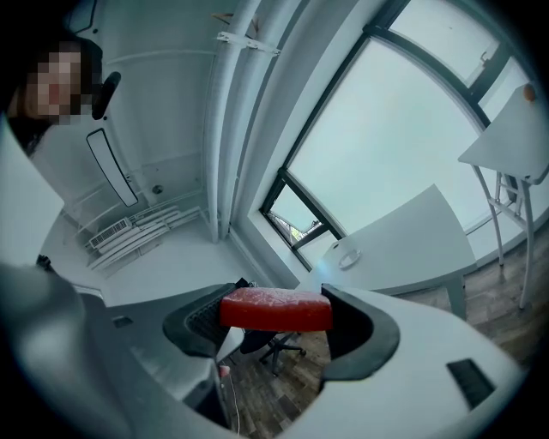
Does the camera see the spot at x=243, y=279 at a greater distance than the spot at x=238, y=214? Nope.
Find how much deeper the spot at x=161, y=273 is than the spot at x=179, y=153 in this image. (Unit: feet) 0.9 feet.
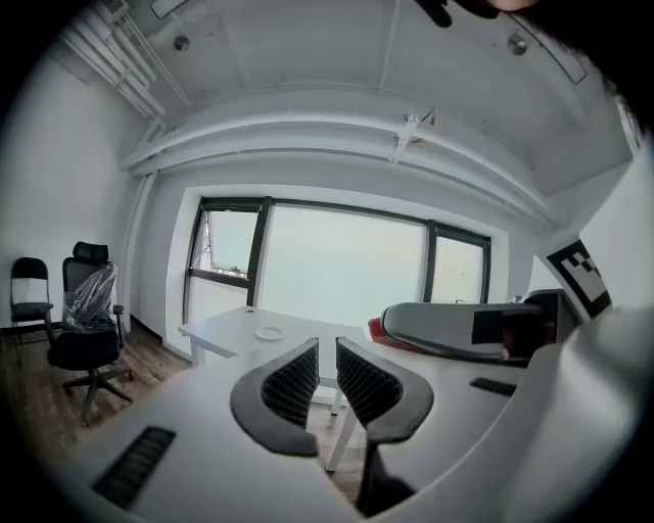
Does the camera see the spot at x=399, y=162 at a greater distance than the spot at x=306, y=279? Nope.
